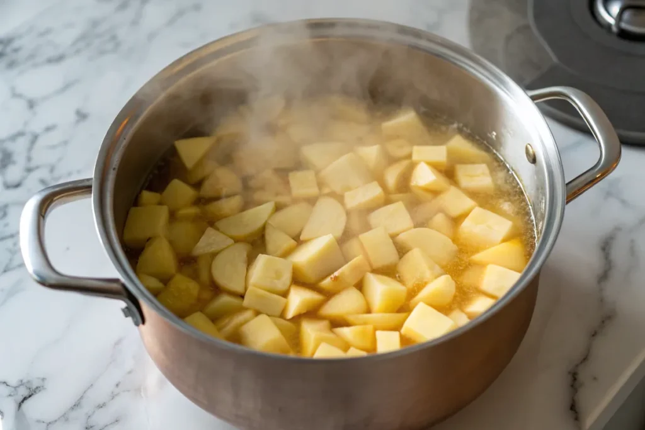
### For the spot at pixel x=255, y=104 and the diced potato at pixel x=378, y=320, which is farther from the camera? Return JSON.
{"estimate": "spot at pixel x=255, y=104"}

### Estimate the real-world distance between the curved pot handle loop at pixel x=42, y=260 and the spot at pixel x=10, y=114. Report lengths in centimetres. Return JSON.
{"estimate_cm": 27.8}

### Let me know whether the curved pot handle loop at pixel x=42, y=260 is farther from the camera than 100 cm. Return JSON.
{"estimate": false}

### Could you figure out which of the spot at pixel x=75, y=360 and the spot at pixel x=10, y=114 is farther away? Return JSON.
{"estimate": "spot at pixel x=10, y=114"}

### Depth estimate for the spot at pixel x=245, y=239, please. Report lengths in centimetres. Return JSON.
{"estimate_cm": 60.3}

